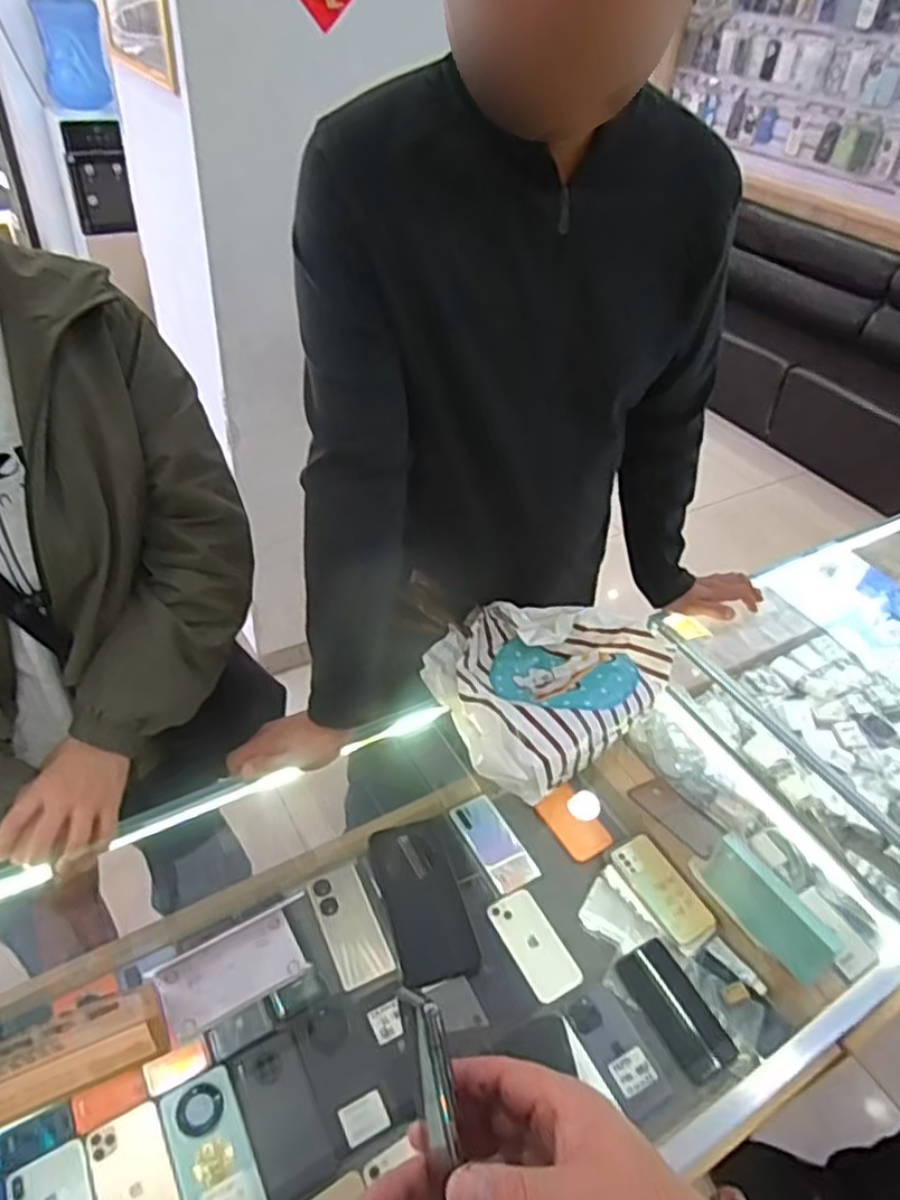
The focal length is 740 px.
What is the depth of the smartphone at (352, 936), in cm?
102.4
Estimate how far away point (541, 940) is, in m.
1.027
